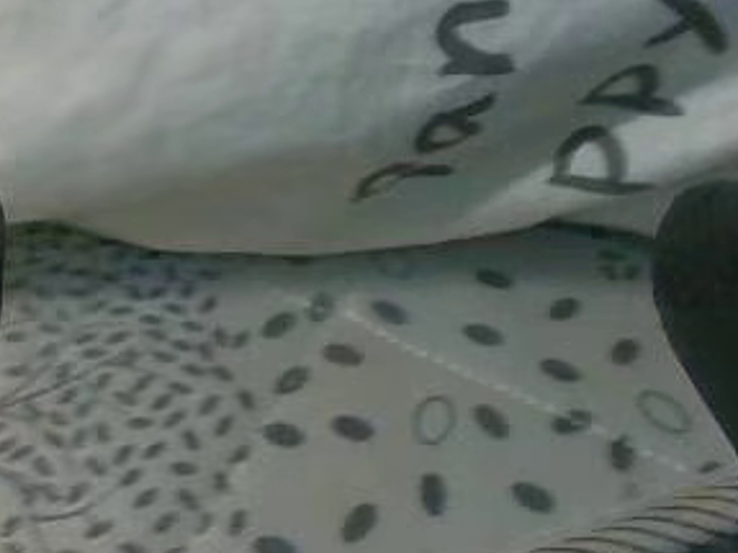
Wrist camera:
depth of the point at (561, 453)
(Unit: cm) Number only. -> 22.4
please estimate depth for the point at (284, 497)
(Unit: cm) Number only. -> 21.3
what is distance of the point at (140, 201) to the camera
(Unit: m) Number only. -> 0.217
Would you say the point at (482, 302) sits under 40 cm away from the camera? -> Yes
